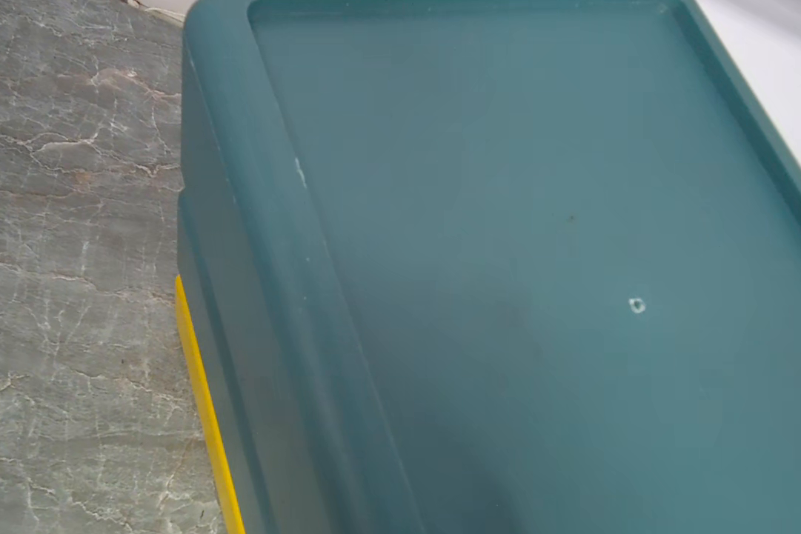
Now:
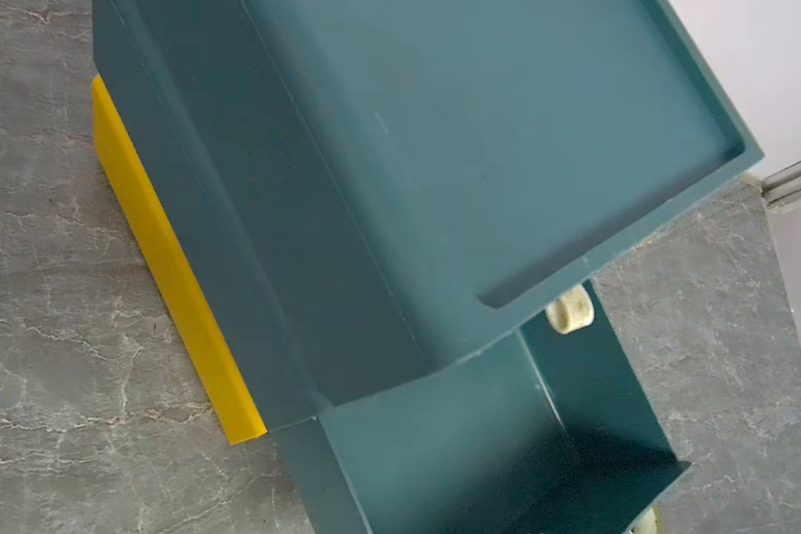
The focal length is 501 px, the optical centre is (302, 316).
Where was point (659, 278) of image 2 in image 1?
out of view
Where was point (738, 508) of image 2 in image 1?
out of view
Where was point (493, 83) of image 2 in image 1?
[627, 501]
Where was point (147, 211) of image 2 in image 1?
[206, 415]
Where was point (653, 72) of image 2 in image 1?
out of view
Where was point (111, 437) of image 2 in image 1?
out of view
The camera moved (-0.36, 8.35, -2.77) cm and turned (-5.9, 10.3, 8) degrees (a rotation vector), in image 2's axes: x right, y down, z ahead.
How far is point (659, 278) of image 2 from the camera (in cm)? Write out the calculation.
In image 1: out of view, so can't triangulate
Depth by eye ~ 53.0 cm
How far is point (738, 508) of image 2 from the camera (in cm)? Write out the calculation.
In image 1: out of view, so can't triangulate
Depth by eye ~ 47.3 cm
